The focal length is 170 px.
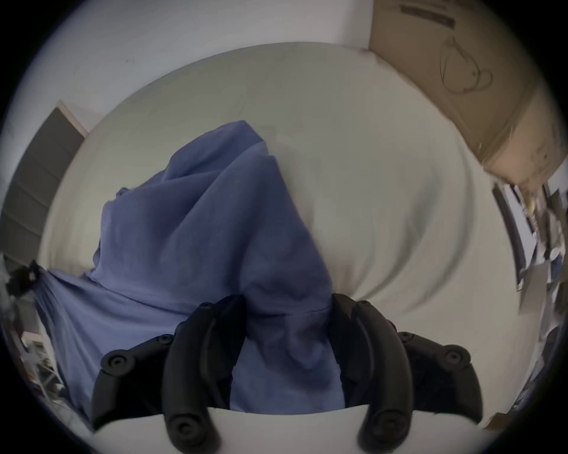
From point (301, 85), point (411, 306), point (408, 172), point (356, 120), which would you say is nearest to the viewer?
point (411, 306)

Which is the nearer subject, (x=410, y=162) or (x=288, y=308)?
(x=288, y=308)

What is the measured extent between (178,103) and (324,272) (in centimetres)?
29.2

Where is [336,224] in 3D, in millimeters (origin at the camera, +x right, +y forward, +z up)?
(32, 99, 2)

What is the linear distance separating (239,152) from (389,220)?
0.411ft

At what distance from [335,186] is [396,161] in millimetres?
68

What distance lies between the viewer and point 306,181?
0.110 metres

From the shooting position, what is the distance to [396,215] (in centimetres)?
10.0

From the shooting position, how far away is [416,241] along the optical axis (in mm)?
93

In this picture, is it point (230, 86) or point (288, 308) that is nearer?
point (288, 308)

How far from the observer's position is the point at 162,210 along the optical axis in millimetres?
115

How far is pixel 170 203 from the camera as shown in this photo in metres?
0.117

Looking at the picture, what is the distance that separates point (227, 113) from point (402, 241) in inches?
7.76

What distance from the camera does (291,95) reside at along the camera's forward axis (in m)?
0.152

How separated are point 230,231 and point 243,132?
0.087 m

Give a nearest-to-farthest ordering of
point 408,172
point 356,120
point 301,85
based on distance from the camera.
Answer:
1. point 408,172
2. point 356,120
3. point 301,85

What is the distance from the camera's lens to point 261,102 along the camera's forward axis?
5.88 inches

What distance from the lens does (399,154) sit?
0.389 ft

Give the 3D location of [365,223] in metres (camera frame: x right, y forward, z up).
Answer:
(0.052, 0.099, 0.002)

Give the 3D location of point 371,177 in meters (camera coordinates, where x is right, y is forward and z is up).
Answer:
(0.064, 0.110, 0.037)

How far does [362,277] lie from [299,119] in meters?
0.139

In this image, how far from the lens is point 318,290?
0.314 feet

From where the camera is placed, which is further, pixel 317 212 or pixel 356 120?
pixel 356 120
